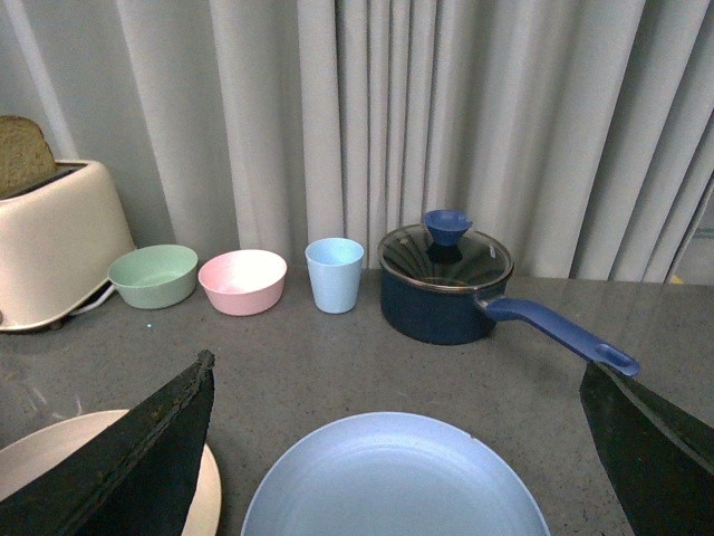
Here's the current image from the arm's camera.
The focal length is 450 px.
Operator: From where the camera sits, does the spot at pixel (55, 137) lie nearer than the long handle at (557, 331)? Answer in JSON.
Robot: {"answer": false}
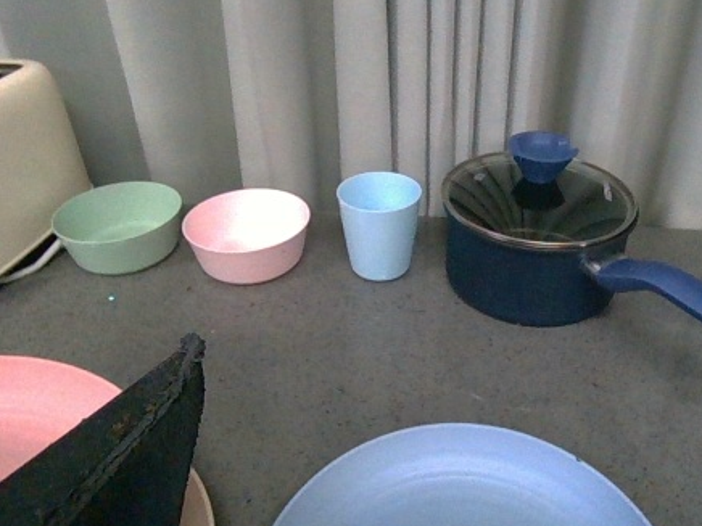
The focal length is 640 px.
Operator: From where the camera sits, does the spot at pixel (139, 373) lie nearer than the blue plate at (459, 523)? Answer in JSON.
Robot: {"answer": false}
